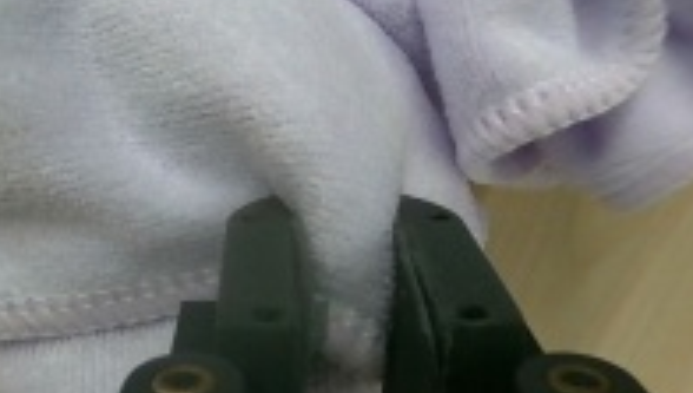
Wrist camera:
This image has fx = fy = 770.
Operator: So how far away from us is the point at (44, 355) in this picture? Tell me briefly.
Robot: About 10.5 cm.
Operator: Checking: how far is the point at (249, 316) from my camera right now? Tell me briefly.
Robot: I'd estimate 7.6 cm.
Operator: What distance separates the point at (528, 164) from the camera? Tell me briefly.
Robot: The camera is 14.2 cm from the point at (528, 164).
Operator: How far is the point at (44, 355) located from the point at (365, 54)? Tell me briefly.
Robot: About 6.9 cm apart.
Operator: Say the depth of the point at (61, 207). Tell me briefly.
Robot: That's 10.0 cm.
Operator: Camera distance of the point at (323, 309)? Tell me briefly.
Robot: The depth is 9.9 cm.
Operator: How far away does the point at (397, 44) sit from the point where this was shot? Tell me briefly.
Robot: The point at (397, 44) sits about 14.4 cm away.
Operator: Tell me the distance from the camera to the point at (365, 54). Tell me briefly.
Robot: I'd say 12.8 cm.
